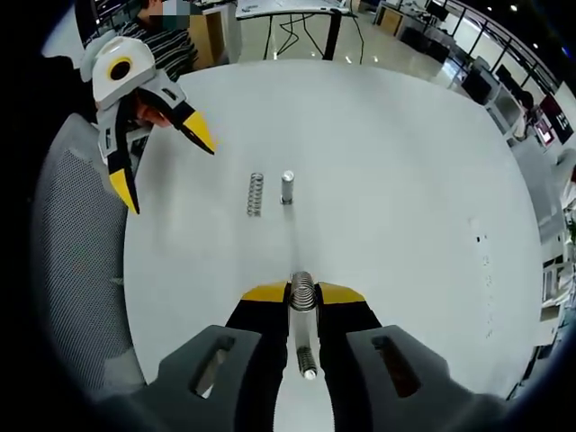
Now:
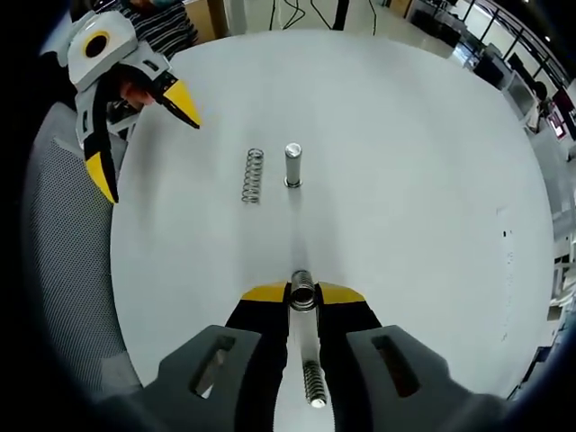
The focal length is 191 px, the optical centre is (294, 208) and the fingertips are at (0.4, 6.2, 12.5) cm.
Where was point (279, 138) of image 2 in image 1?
[276, 162]
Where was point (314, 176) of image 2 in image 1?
[307, 193]
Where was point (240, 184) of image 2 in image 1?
[245, 200]
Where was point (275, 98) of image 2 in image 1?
[273, 126]
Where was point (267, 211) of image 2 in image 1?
[266, 223]
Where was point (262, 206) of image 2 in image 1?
[263, 219]
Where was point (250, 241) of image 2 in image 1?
[252, 249]
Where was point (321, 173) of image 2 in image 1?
[311, 192]
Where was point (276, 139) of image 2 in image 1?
[274, 163]
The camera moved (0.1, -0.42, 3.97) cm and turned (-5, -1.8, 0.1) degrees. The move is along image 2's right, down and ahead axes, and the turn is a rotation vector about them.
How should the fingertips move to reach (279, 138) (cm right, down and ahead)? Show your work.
Match in image 1: (276, 162)
Lens distortion: small
Without the rotation = (276, 162) rotated by (5, 1.8, -0.1) degrees = (282, 144)
Parallax in y = 144 - 138 = 6 px, too small to triangulate
Estimated depth ≈ 20.4 cm
Right of the camera ≈ -1.7 cm
Down from the camera ≈ -7.8 cm
Offset = (right, down, depth) - fingertips = (-1.7, -7.8, 20.4) - (0.4, 6.2, 12.5) = (-2.1, -14.0, 7.9) cm
Between the fingers? no
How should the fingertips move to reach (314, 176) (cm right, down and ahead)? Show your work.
Match in image 1: (307, 193)
Lens distortion: small
Without the rotation = (307, 193) rotated by (5, 1.8, -0.1) degrees = (313, 176)
Parallax in x = 313 - 314 = -1 px, too small to triangulate
Estimated depth ≈ 19.0 cm
Right of the camera = (x - centre x) · depth / focal length = (314 - 294) · 19.0 / 191 = 2.0 cm
Down from the camera = (y - centre y) · depth / focal length = (176 - 208) · 19.0 / 191 = -3.2 cm
Offset = (right, down, depth) - fingertips = (2.0, -3.2, 19.0) - (0.4, 6.2, 12.5) = (1.6, -9.4, 6.5) cm
Between the fingers? no
